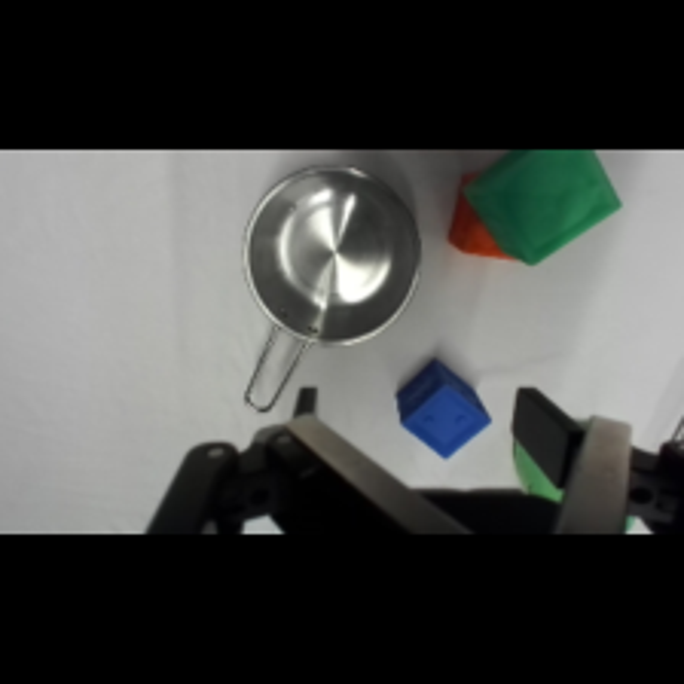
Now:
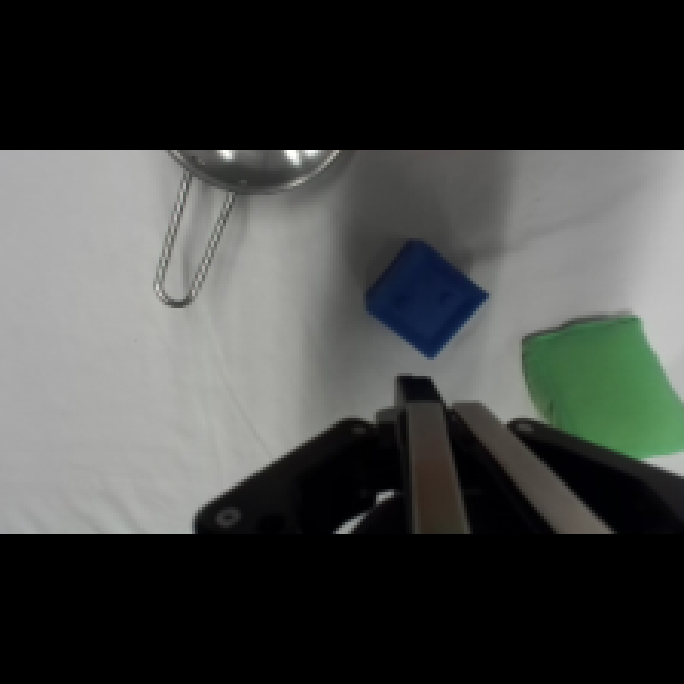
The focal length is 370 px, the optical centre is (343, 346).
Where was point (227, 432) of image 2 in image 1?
hidden
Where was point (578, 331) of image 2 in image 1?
hidden
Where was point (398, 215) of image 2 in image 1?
[426, 342]
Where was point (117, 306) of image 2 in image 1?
[202, 393]
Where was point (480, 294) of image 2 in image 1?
[486, 419]
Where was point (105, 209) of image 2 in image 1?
[199, 324]
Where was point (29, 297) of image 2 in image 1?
[132, 383]
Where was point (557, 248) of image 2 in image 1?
[545, 371]
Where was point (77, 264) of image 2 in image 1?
[173, 361]
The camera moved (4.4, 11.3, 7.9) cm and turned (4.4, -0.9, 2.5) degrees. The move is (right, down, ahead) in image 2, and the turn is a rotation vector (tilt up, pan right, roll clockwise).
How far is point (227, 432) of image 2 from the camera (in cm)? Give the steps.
Match in image 1: hidden, so can't triangulate
Depth by eye ~ 32.1 cm
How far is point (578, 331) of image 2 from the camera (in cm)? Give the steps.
Match in image 1: hidden, so can't triangulate
Depth by eye ~ 27.9 cm
